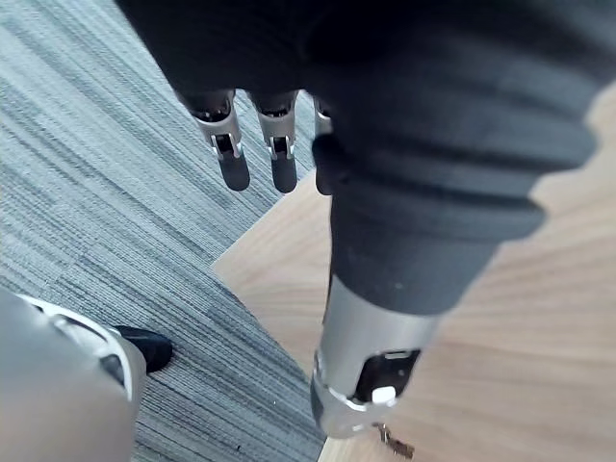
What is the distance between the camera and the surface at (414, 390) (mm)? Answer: 324 millimeters
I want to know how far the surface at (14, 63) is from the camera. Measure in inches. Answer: 20 inches
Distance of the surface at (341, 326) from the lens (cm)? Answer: 7 centimeters
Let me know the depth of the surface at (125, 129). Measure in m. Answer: 0.58 meters
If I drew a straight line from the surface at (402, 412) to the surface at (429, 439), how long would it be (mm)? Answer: 51 millimeters
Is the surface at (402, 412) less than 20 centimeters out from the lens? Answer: no
